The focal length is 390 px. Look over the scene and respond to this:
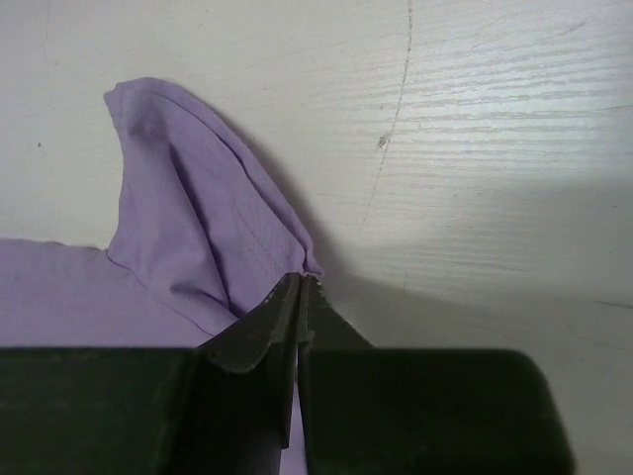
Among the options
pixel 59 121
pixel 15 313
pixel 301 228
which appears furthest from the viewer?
pixel 15 313

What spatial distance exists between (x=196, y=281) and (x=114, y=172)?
102 mm

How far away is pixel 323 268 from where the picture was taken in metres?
0.173

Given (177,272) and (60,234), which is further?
(60,234)

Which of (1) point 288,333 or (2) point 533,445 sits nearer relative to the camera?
(2) point 533,445

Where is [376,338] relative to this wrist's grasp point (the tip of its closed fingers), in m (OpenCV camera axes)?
(0.032, 0.024, 0.015)

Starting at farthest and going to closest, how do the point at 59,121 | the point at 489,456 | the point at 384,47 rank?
the point at 59,121 > the point at 384,47 > the point at 489,456

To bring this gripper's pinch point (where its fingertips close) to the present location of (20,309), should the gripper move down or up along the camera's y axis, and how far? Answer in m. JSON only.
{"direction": "down", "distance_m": 0.041}

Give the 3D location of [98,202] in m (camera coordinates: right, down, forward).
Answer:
(-0.145, -0.027, 0.256)

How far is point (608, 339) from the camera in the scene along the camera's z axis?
0.401 feet

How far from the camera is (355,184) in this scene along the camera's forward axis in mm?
159

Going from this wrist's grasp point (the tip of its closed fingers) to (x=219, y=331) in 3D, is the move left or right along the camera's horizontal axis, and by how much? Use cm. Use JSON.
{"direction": "left", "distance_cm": 4.3}

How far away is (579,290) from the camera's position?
12.4 cm

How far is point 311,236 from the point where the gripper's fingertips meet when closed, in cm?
3.2

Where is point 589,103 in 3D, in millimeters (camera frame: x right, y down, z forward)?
(83, -42, 116)

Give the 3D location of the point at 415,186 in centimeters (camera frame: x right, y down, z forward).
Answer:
(3.8, -2.2, 14.7)

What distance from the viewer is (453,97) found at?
13.5cm

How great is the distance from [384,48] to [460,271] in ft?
0.290

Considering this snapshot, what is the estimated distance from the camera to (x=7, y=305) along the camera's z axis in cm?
34.5

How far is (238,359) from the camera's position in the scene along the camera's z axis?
7.2 centimetres

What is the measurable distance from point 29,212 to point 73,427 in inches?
13.86

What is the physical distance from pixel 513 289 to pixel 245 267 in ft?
0.390

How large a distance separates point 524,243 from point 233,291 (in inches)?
5.26

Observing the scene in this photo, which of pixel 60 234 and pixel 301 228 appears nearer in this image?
pixel 301 228

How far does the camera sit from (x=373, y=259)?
0.160 meters

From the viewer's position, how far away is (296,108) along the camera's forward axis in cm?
16.9

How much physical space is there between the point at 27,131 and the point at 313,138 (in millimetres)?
256
